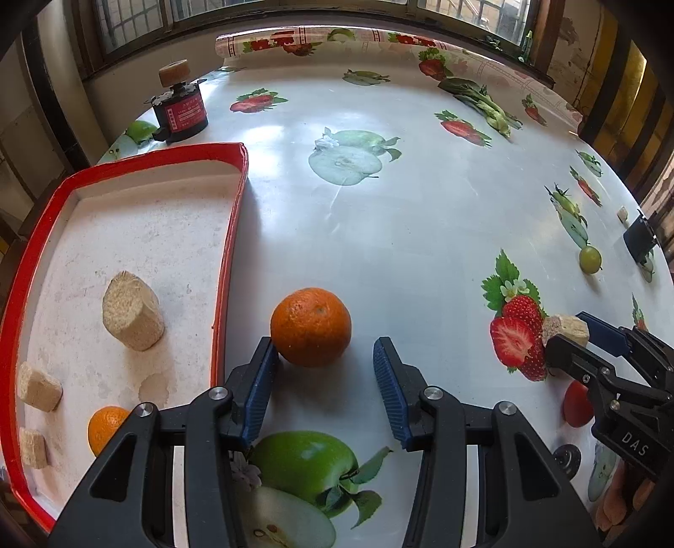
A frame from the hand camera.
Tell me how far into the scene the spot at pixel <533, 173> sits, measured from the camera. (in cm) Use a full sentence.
The distance from the camera to the spot at pixel <533, 173> is 22.6 cm.
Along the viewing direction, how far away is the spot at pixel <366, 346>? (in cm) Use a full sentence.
The distance between the camera and the spot at pixel <366, 346> comes out to 12.8 cm.
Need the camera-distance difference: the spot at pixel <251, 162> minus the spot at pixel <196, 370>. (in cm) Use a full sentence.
The spot at pixel <251, 162> sits deeper in the scene than the spot at pixel <196, 370>, by 8.7 cm.
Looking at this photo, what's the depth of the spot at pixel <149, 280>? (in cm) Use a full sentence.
The distance from the camera to the spot at pixel <149, 280> is 13.7 cm.
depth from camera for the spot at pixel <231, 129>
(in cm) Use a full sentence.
The estimated depth of the spot at pixel <231, 129> from the camera is 23.7 cm.
